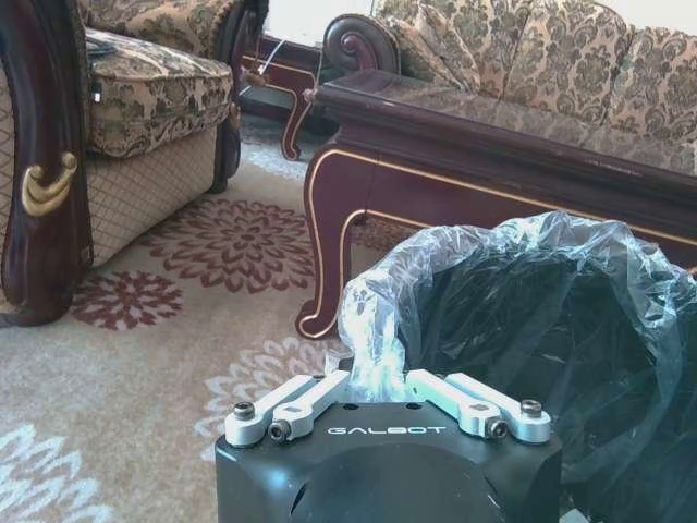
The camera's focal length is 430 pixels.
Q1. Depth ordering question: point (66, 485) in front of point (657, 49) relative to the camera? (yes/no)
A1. yes

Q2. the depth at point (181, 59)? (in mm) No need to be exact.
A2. 979mm

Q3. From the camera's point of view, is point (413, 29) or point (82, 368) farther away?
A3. point (413, 29)

